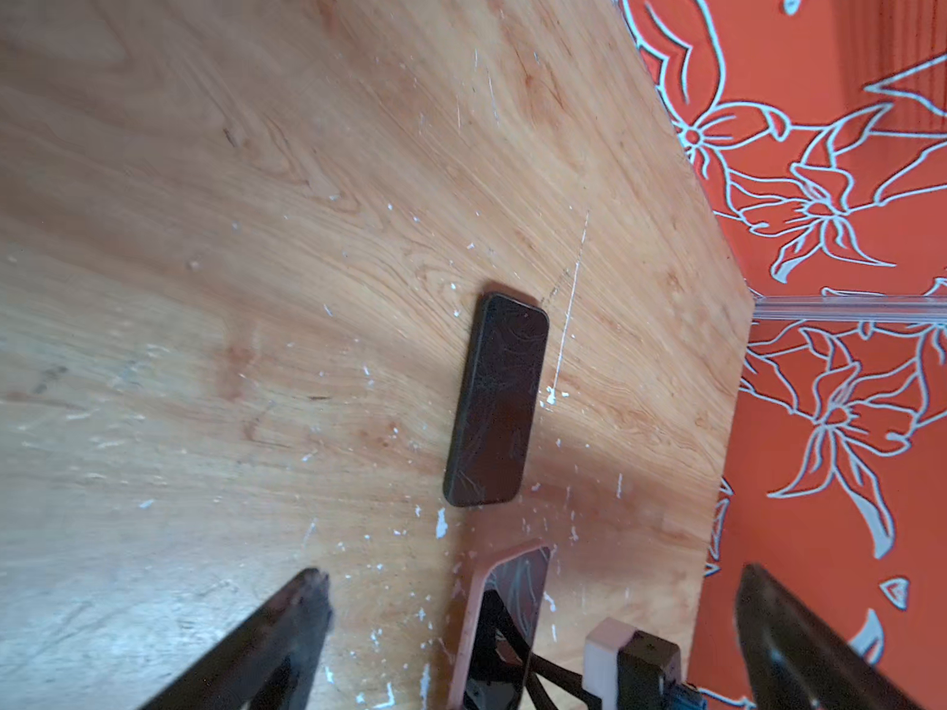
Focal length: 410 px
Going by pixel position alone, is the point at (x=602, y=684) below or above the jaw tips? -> Below.
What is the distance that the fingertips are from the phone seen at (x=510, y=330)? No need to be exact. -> 9 inches.
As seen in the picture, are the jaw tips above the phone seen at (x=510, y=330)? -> No.
